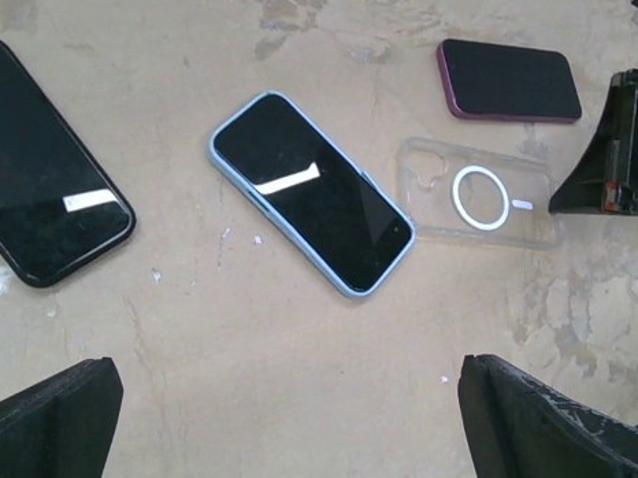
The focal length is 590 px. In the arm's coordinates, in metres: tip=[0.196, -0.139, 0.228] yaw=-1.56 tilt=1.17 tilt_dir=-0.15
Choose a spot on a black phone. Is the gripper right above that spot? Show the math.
Black phone: pixel (6, 159)
Where the gripper would land: (173, 417)
Gap right in the picture ≈ -0.109 m
Gap up in the picture ≈ 0.141 m
Picture right, in the arm's axes = (cos(yaw), sin(yaw)) = (cos(-1.56), sin(-1.56)) = (0.011, -1.000)
Picture up, in the arm's axes = (-sin(yaw), cos(yaw)) = (1.000, 0.011)
Move = gap right · picture right + gap up · picture up = -0.109 · (0.011, -1.000) + 0.141 · (1.000, 0.011) = (0.140, 0.111) m
New position = tip + move = (0.196, -0.139) + (0.140, 0.111) = (0.336, -0.028) m
Length of the move = √(0.140² + 0.111²) = 0.179 m
Lined up (within 0.02 m)? 0.179 ≥ 0.02, so no
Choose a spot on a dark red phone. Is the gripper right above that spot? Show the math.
Dark red phone: pixel (511, 78)
Where the gripper would land: (173, 417)
Gap right in the picture ≈ 0.264 m
Gap up in the picture ≈ 0.295 m
Picture right, in the arm's axes = (cos(yaw), sin(yaw)) = (cos(-1.56), sin(-1.56)) = (0.011, -1.000)
Picture up, in the arm's axes = (-sin(yaw), cos(yaw)) = (1.000, 0.011)
Move = gap right · picture right + gap up · picture up = 0.264 · (0.011, -1.000) + 0.295 · (1.000, 0.011) = (0.298, -0.261) m
New position = tip + move = (0.196, -0.139) + (0.298, -0.261) = (0.494, -0.400) m
Length of the move = √(0.298² + (-0.261)²) = 0.396 m
Lined up (within 0.02 m)? 0.396 ≥ 0.02, so no
